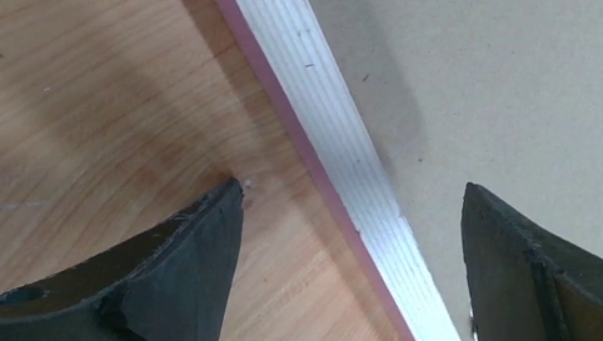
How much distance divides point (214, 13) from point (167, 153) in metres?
0.038

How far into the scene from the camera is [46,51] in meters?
0.122

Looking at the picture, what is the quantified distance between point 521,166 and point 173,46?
13.0 centimetres

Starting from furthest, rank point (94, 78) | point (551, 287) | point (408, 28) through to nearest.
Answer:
point (408, 28) → point (94, 78) → point (551, 287)

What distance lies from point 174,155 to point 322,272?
67 millimetres

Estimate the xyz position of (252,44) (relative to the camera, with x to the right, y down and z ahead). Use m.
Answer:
(-0.012, -0.031, 0.130)

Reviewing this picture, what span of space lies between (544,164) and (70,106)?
161 mm

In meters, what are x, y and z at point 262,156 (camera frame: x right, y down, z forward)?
(-0.011, -0.004, 0.156)

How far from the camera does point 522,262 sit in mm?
94

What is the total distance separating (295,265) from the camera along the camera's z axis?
6.96 inches

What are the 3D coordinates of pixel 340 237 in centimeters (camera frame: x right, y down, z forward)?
(1.3, 2.2, 18.1)

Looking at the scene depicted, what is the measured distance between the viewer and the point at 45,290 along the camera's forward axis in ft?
0.264

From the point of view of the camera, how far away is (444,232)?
0.620 feet

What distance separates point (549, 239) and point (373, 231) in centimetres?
6.8

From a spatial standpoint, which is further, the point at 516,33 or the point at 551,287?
the point at 516,33

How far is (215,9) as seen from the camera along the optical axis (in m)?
0.134

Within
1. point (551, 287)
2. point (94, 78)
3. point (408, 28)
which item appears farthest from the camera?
point (408, 28)

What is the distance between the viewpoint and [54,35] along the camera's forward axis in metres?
0.122

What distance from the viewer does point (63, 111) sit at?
12.9 cm

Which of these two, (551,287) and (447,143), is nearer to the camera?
(551,287)

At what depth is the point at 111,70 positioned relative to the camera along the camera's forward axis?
0.130 m

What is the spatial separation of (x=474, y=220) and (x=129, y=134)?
0.286 feet

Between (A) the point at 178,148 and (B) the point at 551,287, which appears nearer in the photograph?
(B) the point at 551,287
